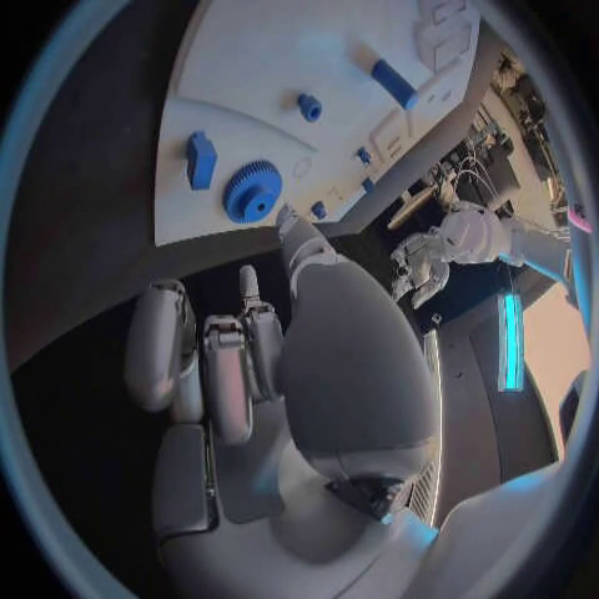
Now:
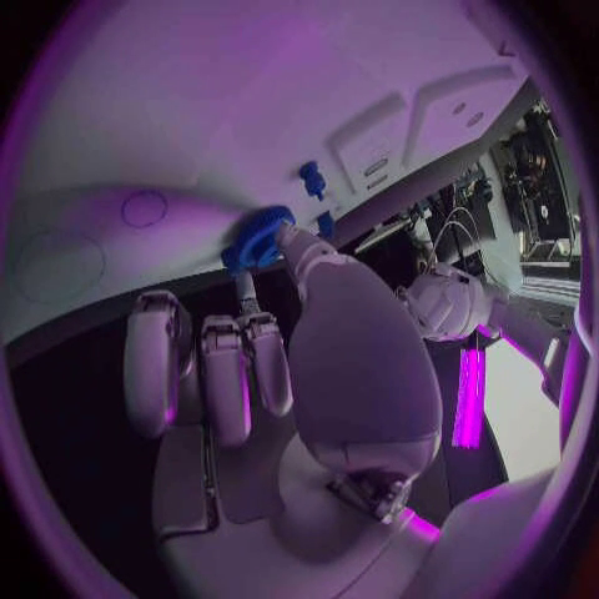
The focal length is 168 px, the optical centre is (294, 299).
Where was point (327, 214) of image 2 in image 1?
[368, 179]
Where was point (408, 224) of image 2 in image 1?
[435, 189]
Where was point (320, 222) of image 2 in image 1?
[364, 186]
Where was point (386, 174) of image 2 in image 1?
[400, 145]
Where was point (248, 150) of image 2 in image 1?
[342, 143]
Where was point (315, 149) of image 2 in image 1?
[363, 140]
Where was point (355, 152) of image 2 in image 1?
[382, 138]
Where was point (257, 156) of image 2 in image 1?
[344, 146]
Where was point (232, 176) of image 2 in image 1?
[334, 155]
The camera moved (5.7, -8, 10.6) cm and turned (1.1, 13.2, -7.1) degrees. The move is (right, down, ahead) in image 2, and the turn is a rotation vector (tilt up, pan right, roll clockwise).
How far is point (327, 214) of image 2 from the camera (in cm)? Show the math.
Same point in image 1: (368, 179)
Lens distortion: too large to triangulate
Depth by eye ~ 19.6 cm
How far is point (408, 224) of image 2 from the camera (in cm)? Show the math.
Same point in image 1: (435, 189)
Lens distortion: too large to triangulate
Depth by eye ~ 120.8 cm
